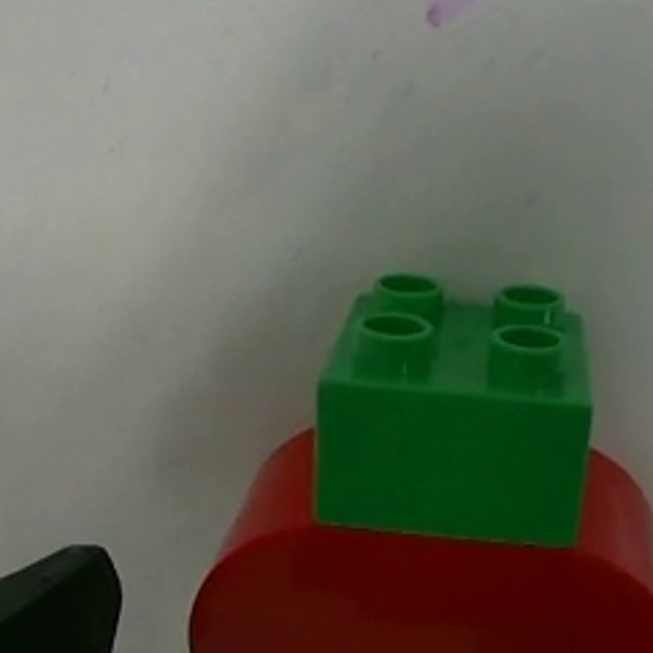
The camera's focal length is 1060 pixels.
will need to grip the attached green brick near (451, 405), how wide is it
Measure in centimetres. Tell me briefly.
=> For the attached green brick near (451, 405), the width is 3.1 centimetres.
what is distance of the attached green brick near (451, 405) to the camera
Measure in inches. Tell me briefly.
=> The depth of the attached green brick near (451, 405) is 4.7 inches.
